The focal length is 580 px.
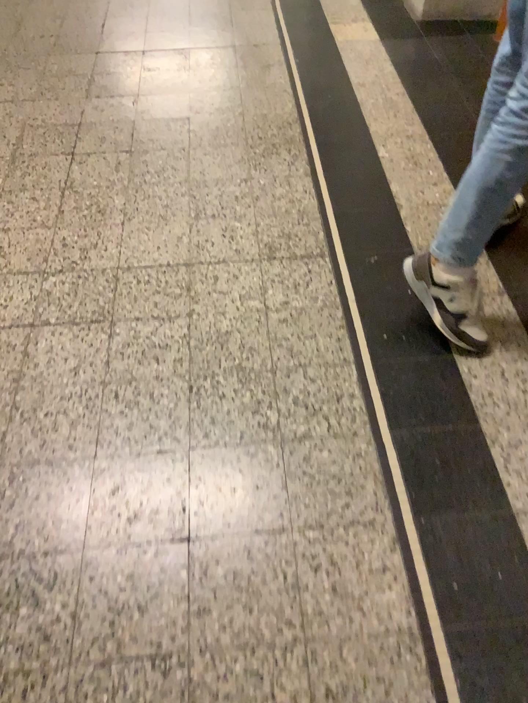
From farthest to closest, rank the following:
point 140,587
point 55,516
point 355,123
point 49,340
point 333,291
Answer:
point 355,123 → point 333,291 → point 49,340 → point 55,516 → point 140,587

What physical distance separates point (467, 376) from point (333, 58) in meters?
1.76

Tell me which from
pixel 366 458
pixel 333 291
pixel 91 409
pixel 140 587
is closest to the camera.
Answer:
pixel 140 587

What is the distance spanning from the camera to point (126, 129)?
2160 millimetres

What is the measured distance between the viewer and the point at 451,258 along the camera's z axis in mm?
1335

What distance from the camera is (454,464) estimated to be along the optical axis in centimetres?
124

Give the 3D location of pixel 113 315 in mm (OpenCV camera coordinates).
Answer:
(-393, -74, 1529)

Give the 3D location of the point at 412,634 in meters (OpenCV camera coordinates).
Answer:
(0.26, 0.51, 1.02)

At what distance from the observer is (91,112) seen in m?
2.24

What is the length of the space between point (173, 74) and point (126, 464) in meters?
1.84

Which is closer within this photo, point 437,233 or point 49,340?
point 437,233

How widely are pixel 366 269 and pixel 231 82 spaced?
4.03 feet

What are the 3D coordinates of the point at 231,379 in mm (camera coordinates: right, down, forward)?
(-76, 83, 1392)

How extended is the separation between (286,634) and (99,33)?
8.87 feet

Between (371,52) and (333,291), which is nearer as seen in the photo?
(333,291)

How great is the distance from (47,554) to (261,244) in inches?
39.5

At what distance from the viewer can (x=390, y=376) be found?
54.8 inches

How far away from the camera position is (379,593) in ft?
3.49

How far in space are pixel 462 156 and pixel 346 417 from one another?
117 centimetres

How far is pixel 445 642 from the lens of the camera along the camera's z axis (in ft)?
3.32

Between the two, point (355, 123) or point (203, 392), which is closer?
point (203, 392)

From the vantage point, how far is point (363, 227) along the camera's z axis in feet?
5.78

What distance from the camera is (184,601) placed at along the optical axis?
1.06 m
